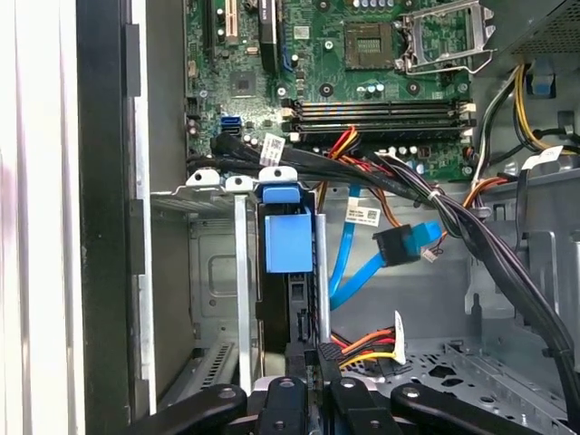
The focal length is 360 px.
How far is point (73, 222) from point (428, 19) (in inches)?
14.18

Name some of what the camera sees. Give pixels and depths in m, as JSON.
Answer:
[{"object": "motherboard", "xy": [299, 63], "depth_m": 0.308}, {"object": "disk", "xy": [288, 243], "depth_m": 0.164}]

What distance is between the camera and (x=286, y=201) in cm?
16.1

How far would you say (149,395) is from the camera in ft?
0.50

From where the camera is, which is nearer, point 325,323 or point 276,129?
point 325,323

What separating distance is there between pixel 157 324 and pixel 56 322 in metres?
0.16

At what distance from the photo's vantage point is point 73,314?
1.047 ft

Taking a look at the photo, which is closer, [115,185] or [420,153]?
[115,185]

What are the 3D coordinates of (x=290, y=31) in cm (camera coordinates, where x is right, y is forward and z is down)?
(0.2, 30.9, -16.4)

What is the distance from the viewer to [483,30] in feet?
0.94

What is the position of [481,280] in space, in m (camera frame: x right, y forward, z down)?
(0.143, 0.264, 0.044)

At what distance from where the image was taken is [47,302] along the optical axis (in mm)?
319

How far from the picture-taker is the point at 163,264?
0.790 ft

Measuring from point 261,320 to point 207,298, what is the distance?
15.9cm

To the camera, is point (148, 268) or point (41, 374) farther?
point (41, 374)

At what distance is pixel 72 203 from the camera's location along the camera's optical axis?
32.1cm

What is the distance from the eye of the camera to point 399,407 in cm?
10.8

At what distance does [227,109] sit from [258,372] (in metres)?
0.22
